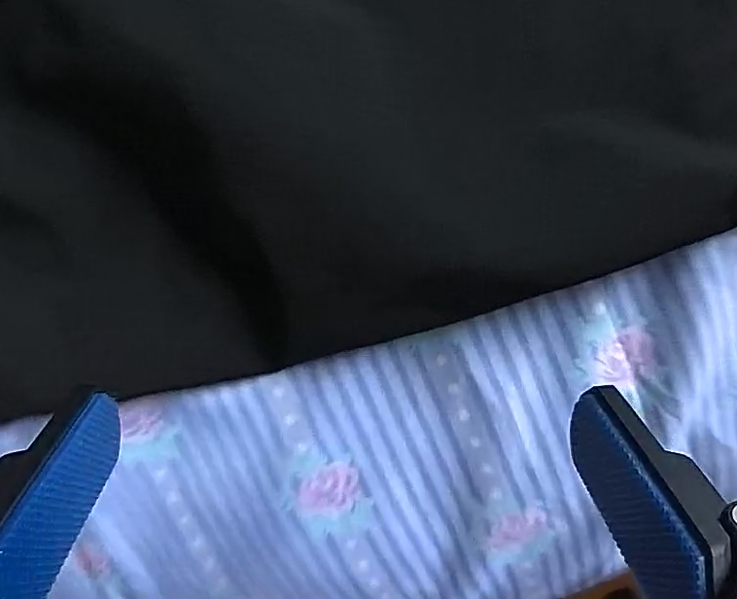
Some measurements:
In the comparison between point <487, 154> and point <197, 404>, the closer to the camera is point <487, 154>.
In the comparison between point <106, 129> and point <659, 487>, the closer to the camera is point <659, 487>.
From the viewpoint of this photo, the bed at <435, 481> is 7.0 inches away.
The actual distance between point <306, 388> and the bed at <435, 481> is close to 1.9 inches.
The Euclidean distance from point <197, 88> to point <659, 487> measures 6.0 inches.
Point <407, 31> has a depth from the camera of 6.4 inches.
